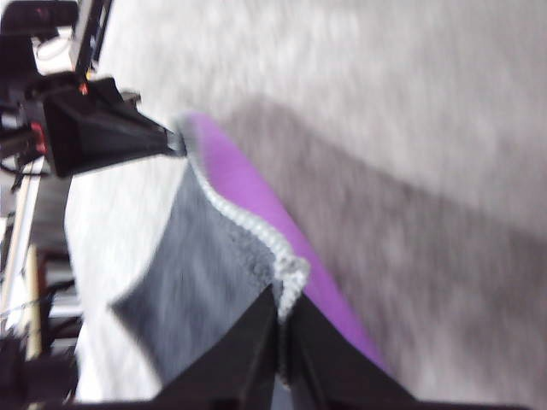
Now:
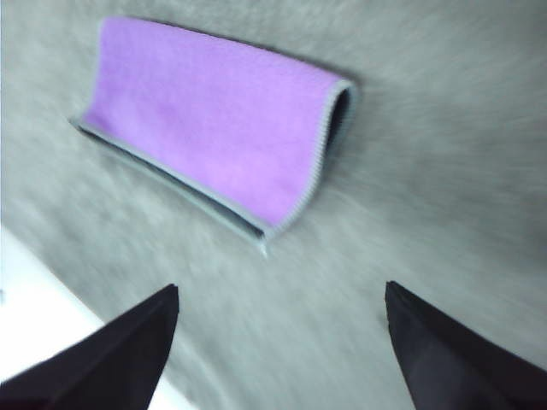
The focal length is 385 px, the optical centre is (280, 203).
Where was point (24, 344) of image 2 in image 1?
out of view
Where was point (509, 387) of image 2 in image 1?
on the gripper
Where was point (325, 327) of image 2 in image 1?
out of view
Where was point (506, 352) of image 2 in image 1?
on the gripper
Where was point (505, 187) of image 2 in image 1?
out of view
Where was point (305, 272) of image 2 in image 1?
out of view
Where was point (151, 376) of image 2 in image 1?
on the gripper
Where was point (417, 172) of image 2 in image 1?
out of view
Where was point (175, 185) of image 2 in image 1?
out of view
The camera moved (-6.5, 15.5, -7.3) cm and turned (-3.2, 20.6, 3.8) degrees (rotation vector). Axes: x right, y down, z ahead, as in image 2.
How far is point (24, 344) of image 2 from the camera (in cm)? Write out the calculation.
Same point in image 1: out of view, so can't triangulate
Estimated depth ≈ 42.0 cm
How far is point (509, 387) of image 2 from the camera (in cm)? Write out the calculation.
Same point in image 1: it moves with the camera, so can't triangulate
Estimated depth ≈ 7.0 cm
